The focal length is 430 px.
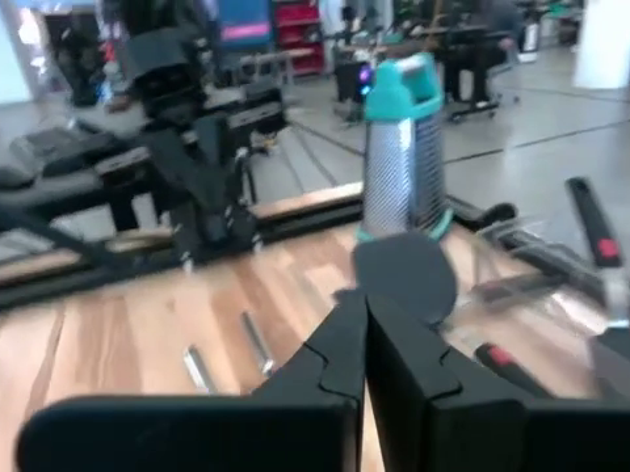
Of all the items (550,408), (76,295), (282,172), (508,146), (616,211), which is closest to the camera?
(550,408)

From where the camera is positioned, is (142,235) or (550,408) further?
(142,235)

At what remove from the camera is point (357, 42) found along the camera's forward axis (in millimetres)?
4893

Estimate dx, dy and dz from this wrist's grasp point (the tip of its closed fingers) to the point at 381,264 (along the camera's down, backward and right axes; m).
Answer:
(0.012, -0.354, 0.059)

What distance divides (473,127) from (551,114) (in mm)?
978

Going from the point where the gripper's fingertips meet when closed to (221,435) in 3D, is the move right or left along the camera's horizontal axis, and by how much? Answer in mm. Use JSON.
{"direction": "left", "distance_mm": 21}

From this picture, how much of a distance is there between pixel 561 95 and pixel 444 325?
578.3 cm

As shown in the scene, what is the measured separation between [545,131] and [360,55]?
2072 mm

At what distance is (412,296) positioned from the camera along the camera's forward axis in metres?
0.45

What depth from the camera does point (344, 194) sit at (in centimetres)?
78.8

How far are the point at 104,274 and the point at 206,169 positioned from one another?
0.33m

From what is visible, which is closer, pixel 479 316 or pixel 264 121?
pixel 264 121

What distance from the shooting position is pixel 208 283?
23.24 inches

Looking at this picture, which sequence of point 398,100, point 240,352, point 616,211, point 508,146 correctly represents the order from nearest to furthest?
point 240,352
point 398,100
point 616,211
point 508,146

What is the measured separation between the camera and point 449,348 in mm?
73

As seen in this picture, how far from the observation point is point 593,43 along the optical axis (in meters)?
4.94

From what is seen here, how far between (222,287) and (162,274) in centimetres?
10.7

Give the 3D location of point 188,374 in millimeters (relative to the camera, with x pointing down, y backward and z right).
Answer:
(141, -438, -129)

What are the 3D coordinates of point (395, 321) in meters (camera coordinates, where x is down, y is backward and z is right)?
(0.017, -0.084, 0.016)

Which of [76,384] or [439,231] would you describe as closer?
[76,384]

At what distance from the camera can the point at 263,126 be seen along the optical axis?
413mm

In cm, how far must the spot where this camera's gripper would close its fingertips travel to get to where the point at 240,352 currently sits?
37.8

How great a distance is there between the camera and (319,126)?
4665 millimetres

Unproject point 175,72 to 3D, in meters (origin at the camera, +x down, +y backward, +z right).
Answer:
(-0.135, -0.356, -0.116)

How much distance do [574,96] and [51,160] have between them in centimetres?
576.8

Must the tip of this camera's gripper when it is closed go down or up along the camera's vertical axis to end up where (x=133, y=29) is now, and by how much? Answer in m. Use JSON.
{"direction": "up", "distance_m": 0.193}

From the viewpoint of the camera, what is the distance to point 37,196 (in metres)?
0.79
